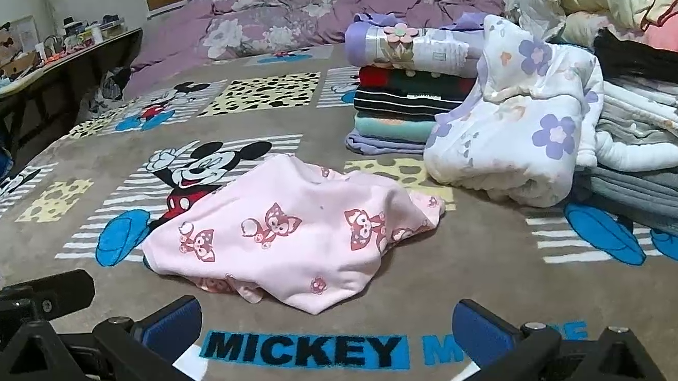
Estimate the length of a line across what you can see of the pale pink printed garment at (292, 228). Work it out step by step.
Physical span ≈ 12.9 cm
Edge pixels: (276, 298), (307, 164)
Apparent span = sqrt((307 - 276)^2 + (298 - 164)^2) = 138 px
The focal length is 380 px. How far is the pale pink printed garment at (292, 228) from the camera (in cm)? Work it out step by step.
Distance = focal length * physical span / apparent span = 380 * 12.9 / 138 = 35.5 cm
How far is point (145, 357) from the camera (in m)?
0.07
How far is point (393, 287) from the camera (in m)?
0.34
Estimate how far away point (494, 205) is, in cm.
42.0
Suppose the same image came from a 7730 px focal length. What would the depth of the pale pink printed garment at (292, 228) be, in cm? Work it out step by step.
Distance = focal length * physical span / apparent span = 7730 * 12.9 / 138 = 722.6 cm
